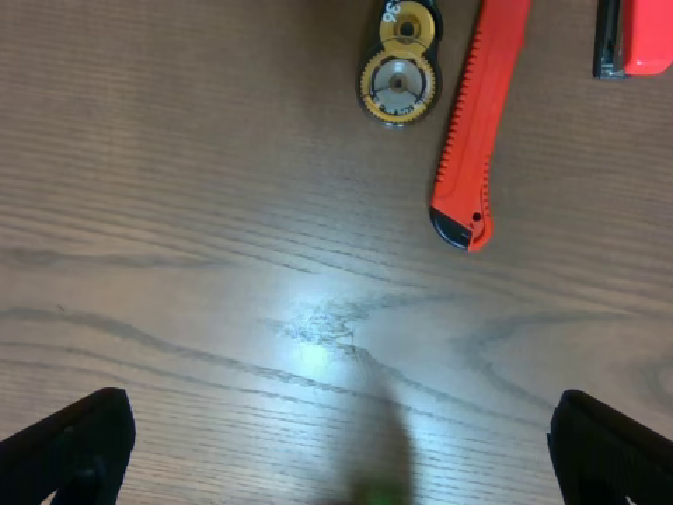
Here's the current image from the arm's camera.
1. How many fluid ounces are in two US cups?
Two US cups hold 16 US fluid ounces.
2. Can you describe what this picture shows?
A wooden surface seen from above holds a red box cutter, a correction tape dispenser with yellow gears and part of a red and black object, with two black gripper fingers at the lower corners and a blurry green shape at the bottom edge.
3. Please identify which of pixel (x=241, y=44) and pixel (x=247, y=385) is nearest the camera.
pixel (x=241, y=44)
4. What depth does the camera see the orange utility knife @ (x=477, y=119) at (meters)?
0.248 m
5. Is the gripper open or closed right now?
The gripper is open.
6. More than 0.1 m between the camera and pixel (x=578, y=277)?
yes
